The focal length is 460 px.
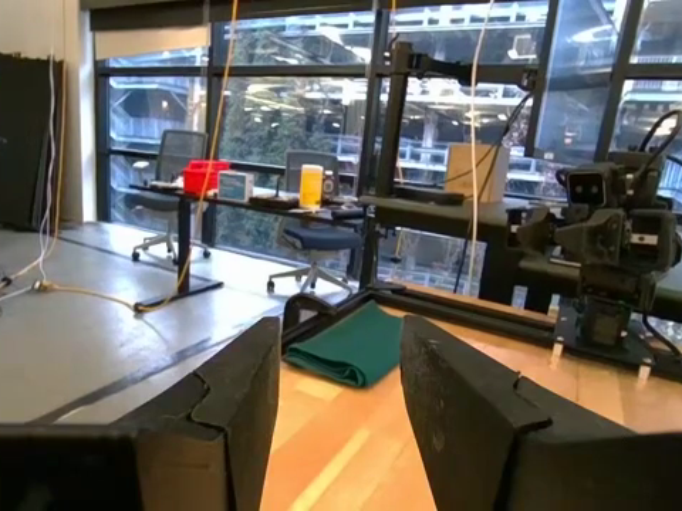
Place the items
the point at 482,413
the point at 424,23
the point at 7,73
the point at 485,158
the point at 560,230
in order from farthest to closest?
the point at 7,73 → the point at 424,23 → the point at 485,158 → the point at 560,230 → the point at 482,413

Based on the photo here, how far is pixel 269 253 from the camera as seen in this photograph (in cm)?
400.9

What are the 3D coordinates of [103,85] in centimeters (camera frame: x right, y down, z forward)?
(-232.9, -166.2, 430.2)

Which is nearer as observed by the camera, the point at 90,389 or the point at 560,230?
the point at 560,230

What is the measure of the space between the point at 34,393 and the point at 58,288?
4.526 ft

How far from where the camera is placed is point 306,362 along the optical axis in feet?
1.85

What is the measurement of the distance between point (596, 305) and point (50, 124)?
4590mm

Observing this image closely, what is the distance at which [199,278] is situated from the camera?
347.4cm

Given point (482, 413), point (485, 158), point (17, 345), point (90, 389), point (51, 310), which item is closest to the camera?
point (482, 413)

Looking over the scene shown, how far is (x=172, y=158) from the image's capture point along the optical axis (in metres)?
3.53

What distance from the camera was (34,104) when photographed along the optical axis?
12.714ft

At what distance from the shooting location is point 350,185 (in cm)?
354.2

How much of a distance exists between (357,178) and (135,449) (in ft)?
11.76

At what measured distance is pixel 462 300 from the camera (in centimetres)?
89.1

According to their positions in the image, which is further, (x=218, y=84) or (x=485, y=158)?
(x=218, y=84)

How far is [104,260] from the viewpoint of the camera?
3696mm

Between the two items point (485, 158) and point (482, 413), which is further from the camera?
point (485, 158)

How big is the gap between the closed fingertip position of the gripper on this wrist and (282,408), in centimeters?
40.1

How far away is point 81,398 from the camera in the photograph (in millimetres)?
1830

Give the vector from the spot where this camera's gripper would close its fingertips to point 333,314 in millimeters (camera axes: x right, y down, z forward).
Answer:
(-14, 71, 603)

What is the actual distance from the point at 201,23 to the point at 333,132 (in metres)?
1.51

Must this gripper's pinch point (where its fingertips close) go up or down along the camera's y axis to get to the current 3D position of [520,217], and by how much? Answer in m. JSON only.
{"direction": "up", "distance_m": 0.071}

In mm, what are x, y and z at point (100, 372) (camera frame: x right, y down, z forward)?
(-1127, 549, 2047)

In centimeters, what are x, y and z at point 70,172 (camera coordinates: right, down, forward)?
(-263.8, -81.1, 425.4)

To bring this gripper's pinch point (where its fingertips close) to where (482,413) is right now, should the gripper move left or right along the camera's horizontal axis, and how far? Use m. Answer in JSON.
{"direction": "right", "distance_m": 0.019}

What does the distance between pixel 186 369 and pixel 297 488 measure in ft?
6.53

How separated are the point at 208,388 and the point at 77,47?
5060 millimetres
